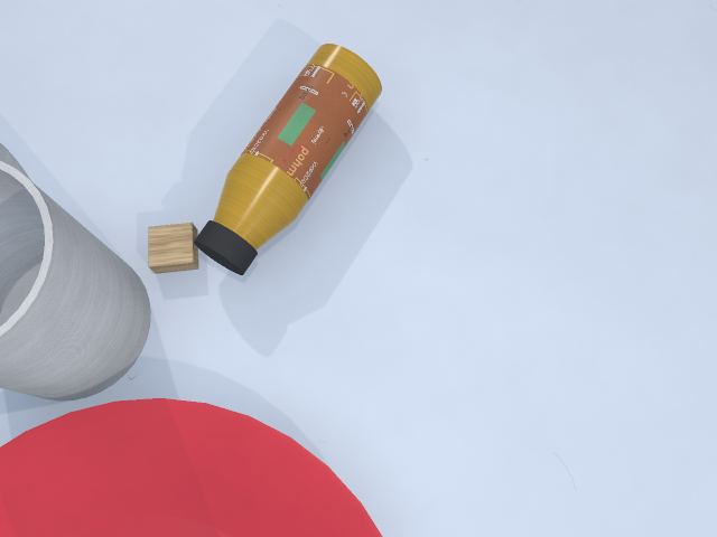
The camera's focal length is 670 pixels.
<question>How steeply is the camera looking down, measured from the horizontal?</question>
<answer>72°</answer>
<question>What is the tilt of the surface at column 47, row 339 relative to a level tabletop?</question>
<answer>90°</answer>
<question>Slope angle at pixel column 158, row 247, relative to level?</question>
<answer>0°</answer>
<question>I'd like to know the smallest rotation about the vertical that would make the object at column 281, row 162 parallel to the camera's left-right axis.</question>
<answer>59°</answer>
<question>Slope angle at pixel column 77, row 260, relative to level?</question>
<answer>90°</answer>
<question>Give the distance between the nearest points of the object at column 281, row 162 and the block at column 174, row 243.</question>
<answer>0.005 m</answer>
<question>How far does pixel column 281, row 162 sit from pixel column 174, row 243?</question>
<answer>0.074 m</answer>
